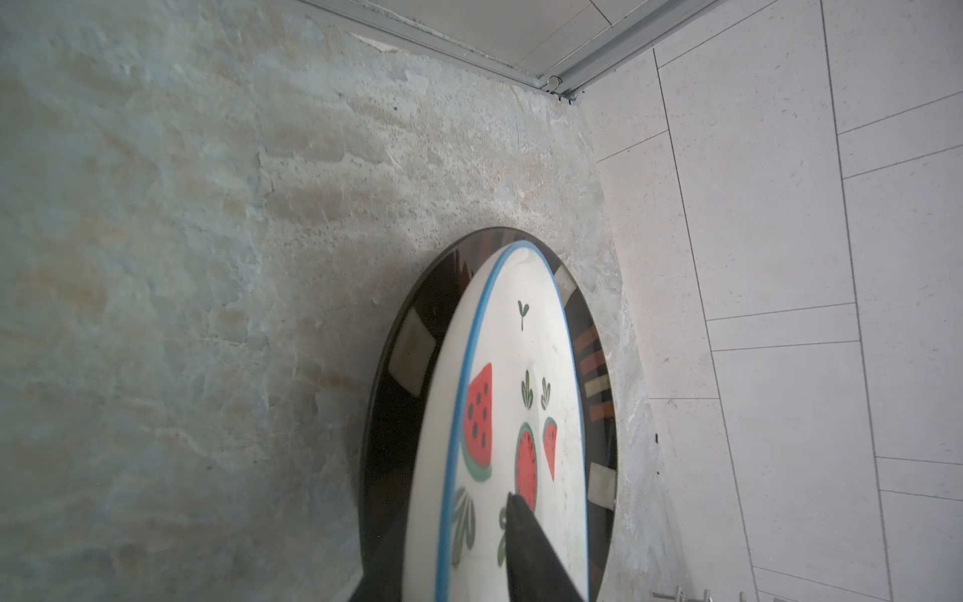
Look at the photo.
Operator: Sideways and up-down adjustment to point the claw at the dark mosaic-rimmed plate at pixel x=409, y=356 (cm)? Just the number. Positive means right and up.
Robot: [-1.9, 2.1]
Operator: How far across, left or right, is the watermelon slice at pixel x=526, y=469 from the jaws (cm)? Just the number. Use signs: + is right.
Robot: 3.1
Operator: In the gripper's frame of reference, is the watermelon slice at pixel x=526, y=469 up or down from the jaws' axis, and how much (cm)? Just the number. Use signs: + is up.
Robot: -4.4
